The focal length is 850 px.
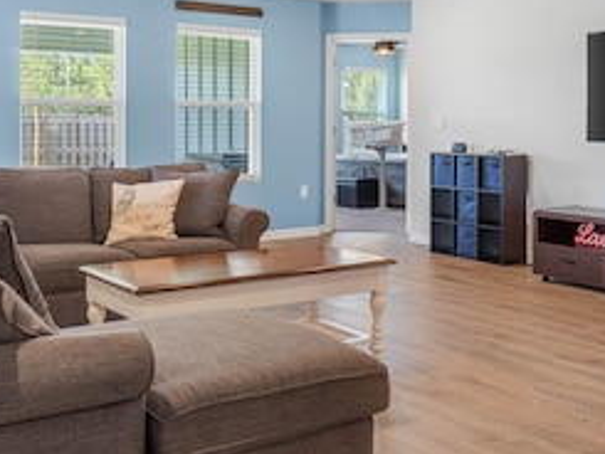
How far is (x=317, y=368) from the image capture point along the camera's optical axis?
252 centimetres

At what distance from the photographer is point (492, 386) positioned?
3.84 m

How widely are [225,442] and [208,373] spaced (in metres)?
0.19

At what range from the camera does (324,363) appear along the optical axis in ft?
8.35

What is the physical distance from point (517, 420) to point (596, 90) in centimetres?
357

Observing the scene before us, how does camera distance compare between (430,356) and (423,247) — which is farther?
(423,247)

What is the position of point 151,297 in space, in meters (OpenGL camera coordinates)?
(-0.61, -0.28, -3.66)

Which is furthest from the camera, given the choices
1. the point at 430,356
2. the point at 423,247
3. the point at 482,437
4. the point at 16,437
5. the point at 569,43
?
the point at 423,247

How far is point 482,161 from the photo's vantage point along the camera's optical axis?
705cm

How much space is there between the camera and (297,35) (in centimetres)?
859

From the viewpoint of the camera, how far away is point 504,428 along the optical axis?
10.9ft

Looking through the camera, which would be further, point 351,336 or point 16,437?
point 351,336

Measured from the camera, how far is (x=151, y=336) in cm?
284

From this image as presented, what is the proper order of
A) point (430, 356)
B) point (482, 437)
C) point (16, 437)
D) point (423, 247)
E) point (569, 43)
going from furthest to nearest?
point (423, 247), point (569, 43), point (430, 356), point (482, 437), point (16, 437)

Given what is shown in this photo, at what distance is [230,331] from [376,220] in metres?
7.22

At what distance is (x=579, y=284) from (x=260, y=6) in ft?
13.8

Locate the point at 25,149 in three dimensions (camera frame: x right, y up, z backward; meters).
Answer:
(-2.30, 0.68, -7.39)

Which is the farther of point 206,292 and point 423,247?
point 423,247

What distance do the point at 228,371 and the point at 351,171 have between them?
8708 millimetres

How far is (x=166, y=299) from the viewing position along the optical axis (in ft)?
12.1

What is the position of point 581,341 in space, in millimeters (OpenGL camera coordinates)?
(1515, -616, -4547)

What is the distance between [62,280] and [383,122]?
891 cm

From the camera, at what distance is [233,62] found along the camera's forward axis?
27.6ft
